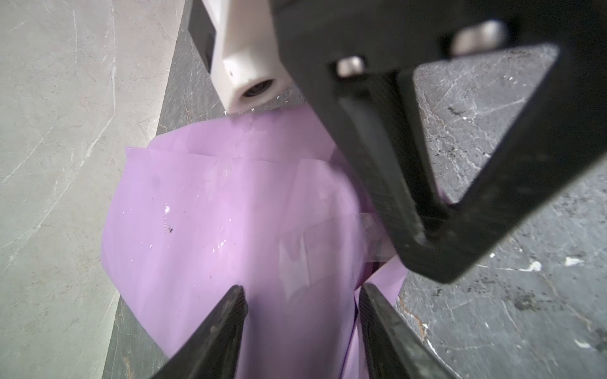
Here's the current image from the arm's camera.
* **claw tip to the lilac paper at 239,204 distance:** 53 millimeters
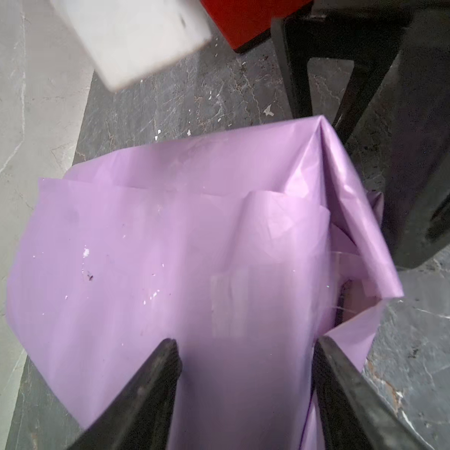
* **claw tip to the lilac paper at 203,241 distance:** 44 millimeters
